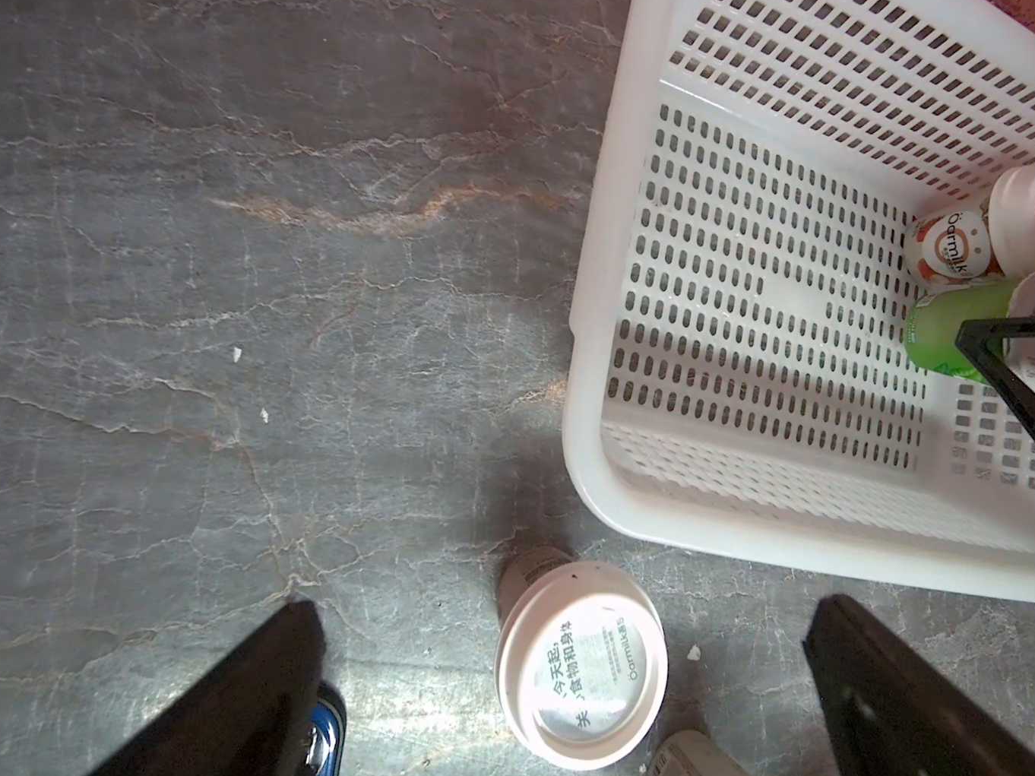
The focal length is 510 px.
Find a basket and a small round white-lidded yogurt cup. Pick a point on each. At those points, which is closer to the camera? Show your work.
Basket: pixel (827, 91), depth ≈ 30.3 cm
Small round white-lidded yogurt cup: pixel (580, 651), depth ≈ 21.3 cm
Comparison: 21.3 < 30.3
Answer: small round white-lidded yogurt cup
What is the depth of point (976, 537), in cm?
28.4
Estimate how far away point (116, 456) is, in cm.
21.9
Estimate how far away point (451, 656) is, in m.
0.26
